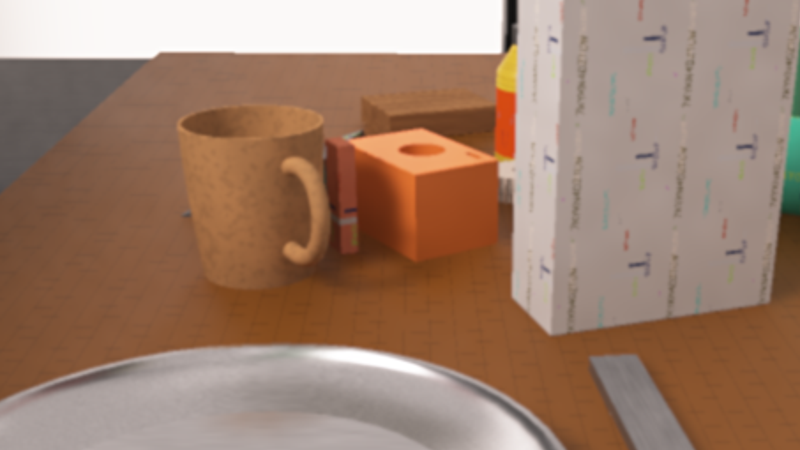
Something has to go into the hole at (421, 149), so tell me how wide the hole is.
about 1.2 in

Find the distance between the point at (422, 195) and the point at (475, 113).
about 12.1 in

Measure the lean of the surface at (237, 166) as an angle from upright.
about 3°

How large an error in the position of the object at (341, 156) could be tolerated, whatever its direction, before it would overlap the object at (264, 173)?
about 0.4 in

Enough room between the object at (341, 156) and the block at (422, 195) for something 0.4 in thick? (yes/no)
yes

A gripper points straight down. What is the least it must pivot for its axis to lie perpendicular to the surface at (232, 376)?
about 24°

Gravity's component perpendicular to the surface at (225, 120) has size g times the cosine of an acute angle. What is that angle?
about 88°

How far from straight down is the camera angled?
about 71°

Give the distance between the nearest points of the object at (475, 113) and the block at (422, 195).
about 6.8 in

